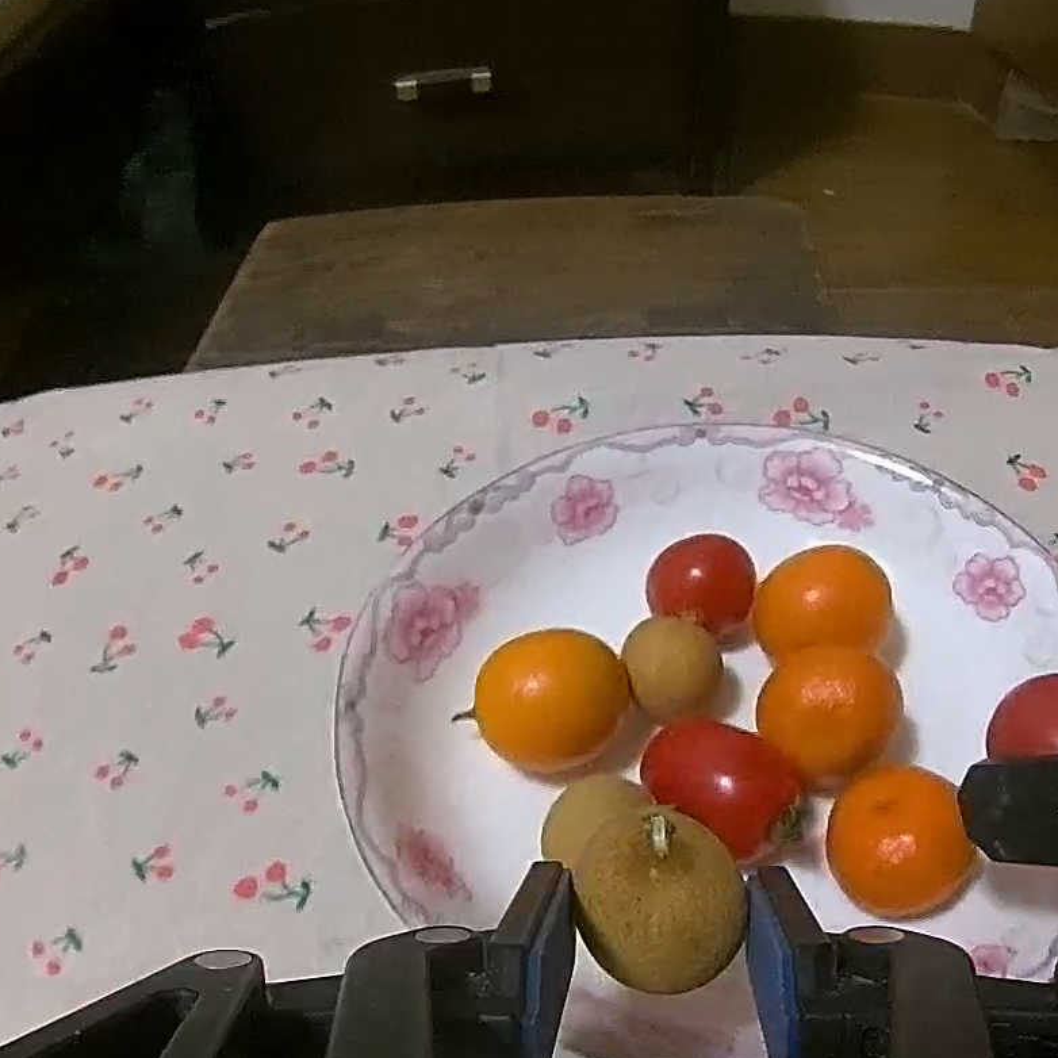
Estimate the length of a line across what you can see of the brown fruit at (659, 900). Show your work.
Real span ~ 3.0 cm
Edges: (624, 811), (695, 989)
Apparent span = sqrt((695 - 624)**2 + (989 - 811)**2) = 192 px
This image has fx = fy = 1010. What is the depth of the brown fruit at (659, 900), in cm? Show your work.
Distance = focal length * real span / apparent span = 1010 * 3.0 / 192 = 15.8 cm
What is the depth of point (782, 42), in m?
1.235
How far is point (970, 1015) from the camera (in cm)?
8.6
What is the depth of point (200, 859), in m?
0.230
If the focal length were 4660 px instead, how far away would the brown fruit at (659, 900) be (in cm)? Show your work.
Distance = focal length * real span / apparent span = 4660 * 3.0 / 192 = 72.8 cm
